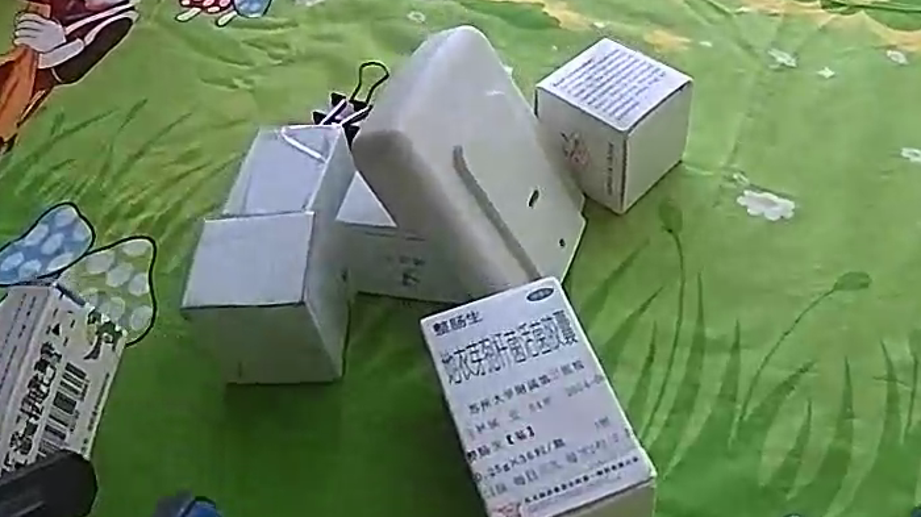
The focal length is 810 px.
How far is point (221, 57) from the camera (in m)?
0.364
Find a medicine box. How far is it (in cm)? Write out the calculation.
Pixel: (563, 474)
Opposite edges: (466, 452), (616, 396)
Apparent size = sqrt((616 - 466)^2 + (452 - 396)^2) = 160 px
Actual size: about 4.0 cm
Distance = focal length * actual size / apparent size = 810 * 4.0 / 160 = 20.2 cm
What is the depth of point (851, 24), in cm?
36.8
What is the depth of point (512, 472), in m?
0.188
